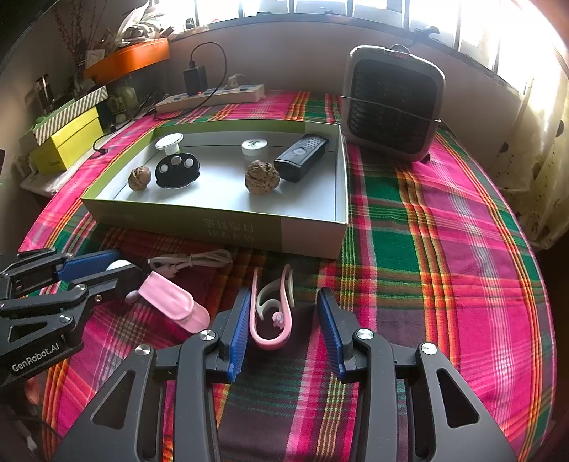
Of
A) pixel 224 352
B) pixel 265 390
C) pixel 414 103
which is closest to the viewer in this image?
pixel 224 352

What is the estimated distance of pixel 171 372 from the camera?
6.2 centimetres

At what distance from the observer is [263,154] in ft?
0.688

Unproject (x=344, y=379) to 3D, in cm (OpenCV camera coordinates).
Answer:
(2.2, 5.1, 6.4)

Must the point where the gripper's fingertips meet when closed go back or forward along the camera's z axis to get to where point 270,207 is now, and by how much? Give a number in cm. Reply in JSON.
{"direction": "forward", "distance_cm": 4.6}

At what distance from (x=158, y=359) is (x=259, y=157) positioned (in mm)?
196

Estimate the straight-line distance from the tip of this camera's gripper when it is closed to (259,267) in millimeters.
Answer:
28

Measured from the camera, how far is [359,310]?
0.401 ft

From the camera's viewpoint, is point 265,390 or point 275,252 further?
point 275,252

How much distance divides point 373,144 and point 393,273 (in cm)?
16.4

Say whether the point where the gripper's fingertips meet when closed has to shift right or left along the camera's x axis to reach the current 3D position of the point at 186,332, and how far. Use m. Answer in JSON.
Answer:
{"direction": "left", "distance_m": 0.059}

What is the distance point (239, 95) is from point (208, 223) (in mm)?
365

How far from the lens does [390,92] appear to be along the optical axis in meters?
0.173

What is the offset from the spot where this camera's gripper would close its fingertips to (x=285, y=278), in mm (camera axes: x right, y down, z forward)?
(0, -12, 2)

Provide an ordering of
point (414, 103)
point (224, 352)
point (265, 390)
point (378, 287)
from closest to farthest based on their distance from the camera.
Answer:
point (224, 352), point (265, 390), point (378, 287), point (414, 103)

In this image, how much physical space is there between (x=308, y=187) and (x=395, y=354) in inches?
6.03

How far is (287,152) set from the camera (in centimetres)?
18.9

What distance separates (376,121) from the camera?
8.02 inches

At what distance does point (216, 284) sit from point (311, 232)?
0.226ft

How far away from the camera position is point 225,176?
0.204 metres

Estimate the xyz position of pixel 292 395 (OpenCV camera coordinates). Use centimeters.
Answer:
(0.5, 8.2, 9.3)

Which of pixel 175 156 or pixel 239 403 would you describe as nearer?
pixel 239 403

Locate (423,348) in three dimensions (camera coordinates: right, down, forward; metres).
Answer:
(0.053, 0.042, 0.062)

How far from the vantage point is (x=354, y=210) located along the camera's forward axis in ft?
0.574

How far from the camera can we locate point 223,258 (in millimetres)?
139

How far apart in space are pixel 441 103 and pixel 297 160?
177 millimetres

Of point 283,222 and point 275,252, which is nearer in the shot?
point 283,222
